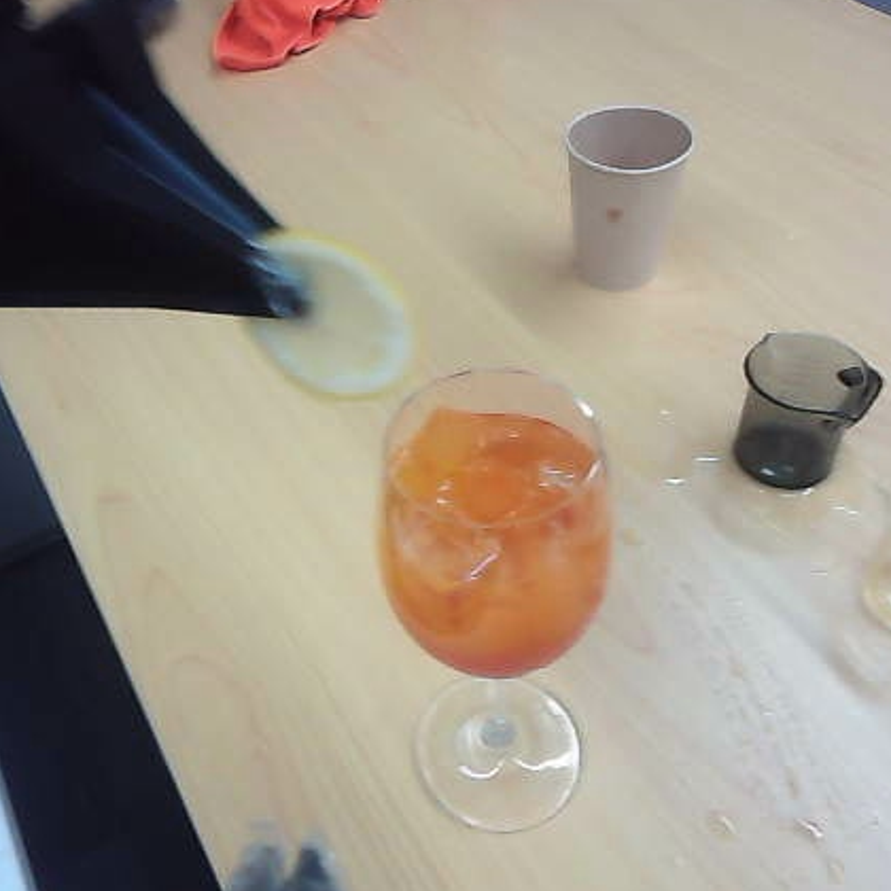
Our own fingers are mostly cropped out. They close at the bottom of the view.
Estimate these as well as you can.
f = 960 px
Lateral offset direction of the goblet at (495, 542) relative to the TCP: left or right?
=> Horizontally, the goblet at (495, 542) is offset from the gripper to the right.
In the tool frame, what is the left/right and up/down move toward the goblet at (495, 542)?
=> The sideways and vertical offset from the gripper's axis to the goblet at (495, 542) is 1.5 in to the right and 3.1 in down.
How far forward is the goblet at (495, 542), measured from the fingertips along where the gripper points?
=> The gripper's remaining advance to be level with the goblet at (495, 542) is 6.7 in.
